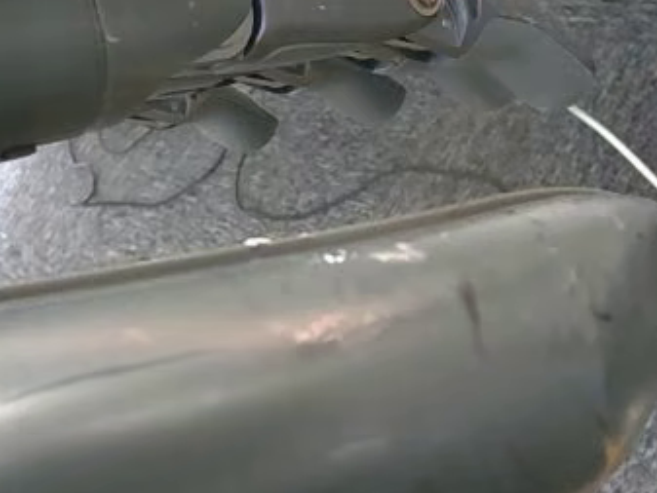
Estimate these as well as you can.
Depth-wise, the point at column 605, row 127 or the point at column 254, row 223: which comes first? Return JSON.
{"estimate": "point at column 605, row 127"}
i need the depth for the point at column 517, row 127
Measure in cm. Return JSON.
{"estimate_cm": 85.2}
Check the photo: how much farther is the point at column 316, row 133 than the point at column 519, row 131 (cm)? Return JSON.
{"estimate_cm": 17.4}
Find the distance between the point at column 654, row 34 and the camera. Measure in cm. Return JSON.
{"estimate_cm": 82.4}
Depth estimate for the point at column 205, row 197, please. Measure in cm. Return JSON.
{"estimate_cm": 107.2}
